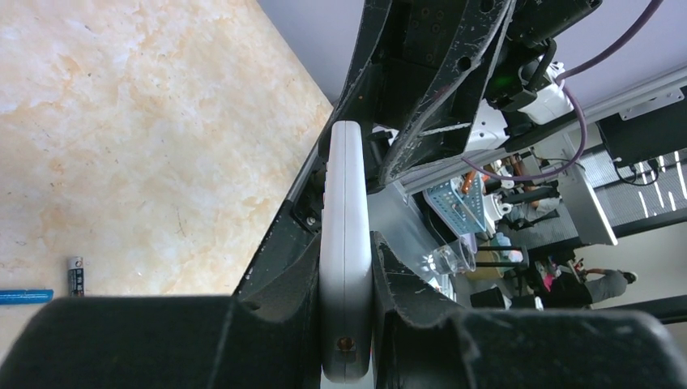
**Question:** Compared to the point at (445, 191), how much farther from the lens is the point at (551, 273), in cm? Leave out the unit.
**Answer:** 316.5

**Question:** Which is nearer to us in this shot, the point at (317, 345) or the point at (29, 305)?
**Answer:** point at (317, 345)

**Question:** I'm trying to figure out if the point at (84, 278) or the point at (339, 250) is closer to the camera. Which?
**Answer:** point at (339, 250)

